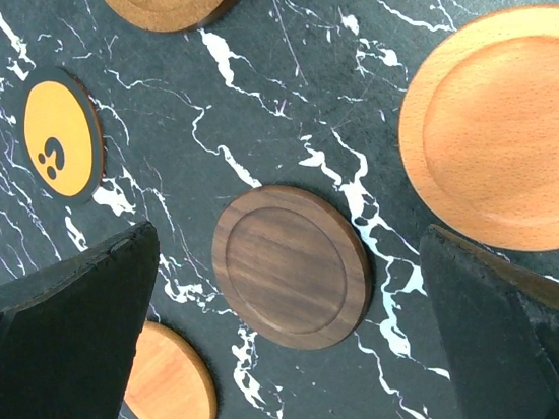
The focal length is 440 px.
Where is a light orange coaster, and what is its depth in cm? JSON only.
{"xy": [538, 123], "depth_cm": 15.6}
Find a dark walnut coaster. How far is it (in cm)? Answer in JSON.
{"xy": [292, 271], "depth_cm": 22.2}
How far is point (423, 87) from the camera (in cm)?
17.0
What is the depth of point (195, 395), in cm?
28.0
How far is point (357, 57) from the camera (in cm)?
18.6
